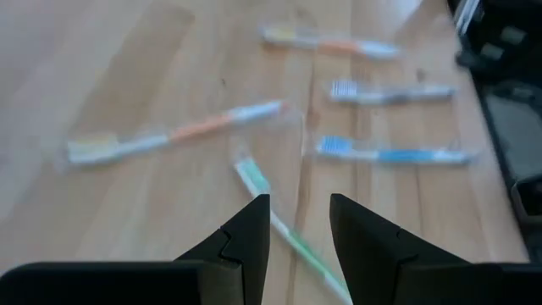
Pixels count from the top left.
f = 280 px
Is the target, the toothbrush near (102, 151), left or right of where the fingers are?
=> Left
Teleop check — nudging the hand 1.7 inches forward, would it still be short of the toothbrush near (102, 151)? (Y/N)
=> Y
